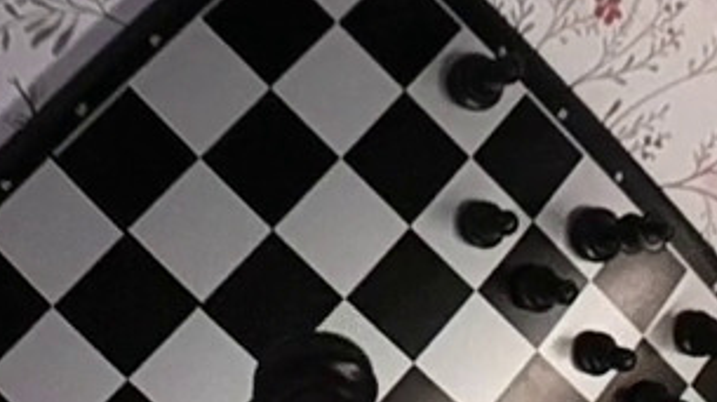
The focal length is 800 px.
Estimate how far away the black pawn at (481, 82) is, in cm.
27.1
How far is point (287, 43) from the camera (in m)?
0.257
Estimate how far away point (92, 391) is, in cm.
22.3
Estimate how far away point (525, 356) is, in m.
0.256
